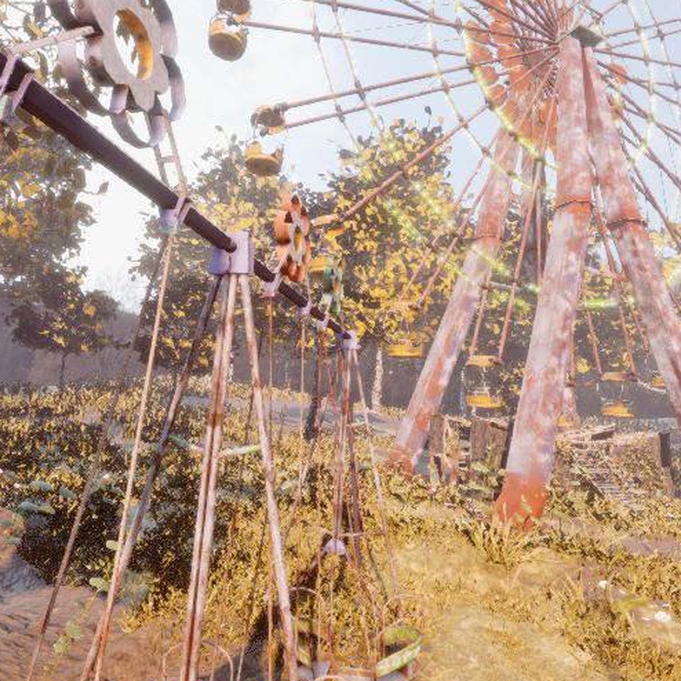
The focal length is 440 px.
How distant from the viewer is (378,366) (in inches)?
2565

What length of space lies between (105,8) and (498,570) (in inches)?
549

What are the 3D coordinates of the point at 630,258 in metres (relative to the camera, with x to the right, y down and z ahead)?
(15.89, -4.61, 25.89)

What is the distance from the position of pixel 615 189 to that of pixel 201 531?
29444mm

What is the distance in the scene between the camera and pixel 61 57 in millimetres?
2207

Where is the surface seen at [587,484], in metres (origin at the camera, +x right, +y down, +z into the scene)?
(12.54, 7.34, 24.25)

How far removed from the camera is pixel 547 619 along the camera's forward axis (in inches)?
404

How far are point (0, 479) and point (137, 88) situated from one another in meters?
18.4

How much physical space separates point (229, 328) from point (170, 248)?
1.12 m

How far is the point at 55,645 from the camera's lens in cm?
707

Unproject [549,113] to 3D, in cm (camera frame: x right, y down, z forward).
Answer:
(1233, -1362, 2719)

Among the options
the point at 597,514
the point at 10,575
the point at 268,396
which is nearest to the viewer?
the point at 10,575

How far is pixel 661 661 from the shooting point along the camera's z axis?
8.82 meters

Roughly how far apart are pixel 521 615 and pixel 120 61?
12.7m

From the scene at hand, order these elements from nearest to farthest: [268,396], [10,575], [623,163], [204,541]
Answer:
[204,541], [10,575], [623,163], [268,396]

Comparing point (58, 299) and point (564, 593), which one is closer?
point (564, 593)

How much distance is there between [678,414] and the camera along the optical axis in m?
25.9

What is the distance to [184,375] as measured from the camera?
4.12 m

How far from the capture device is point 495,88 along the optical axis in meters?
28.1

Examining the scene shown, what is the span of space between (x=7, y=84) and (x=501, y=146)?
32.5 meters

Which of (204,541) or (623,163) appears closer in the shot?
(204,541)

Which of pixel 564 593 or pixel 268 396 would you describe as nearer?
pixel 564 593

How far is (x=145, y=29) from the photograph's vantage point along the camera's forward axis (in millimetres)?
2726
